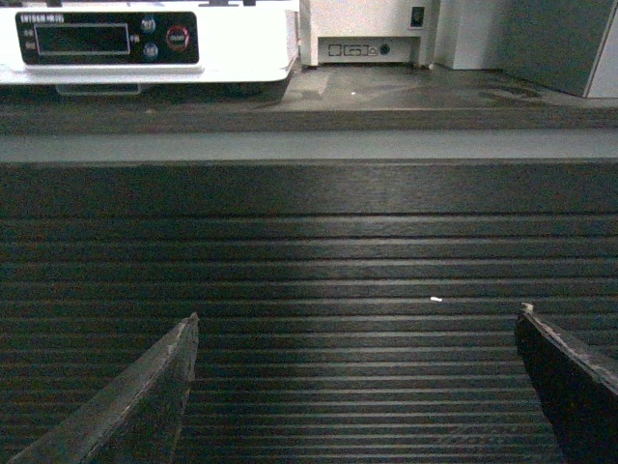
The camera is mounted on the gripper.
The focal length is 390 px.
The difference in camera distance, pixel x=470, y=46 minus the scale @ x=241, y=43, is 190 mm.
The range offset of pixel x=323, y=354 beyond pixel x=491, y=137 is 76 mm.
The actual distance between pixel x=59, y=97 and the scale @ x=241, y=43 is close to 163 mm.
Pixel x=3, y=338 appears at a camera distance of 366 mm.
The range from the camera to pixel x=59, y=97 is 321 mm.
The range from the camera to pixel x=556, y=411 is 82 mm.
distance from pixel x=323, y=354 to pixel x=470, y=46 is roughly 415 mm
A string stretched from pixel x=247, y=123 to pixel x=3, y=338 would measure 315 mm.
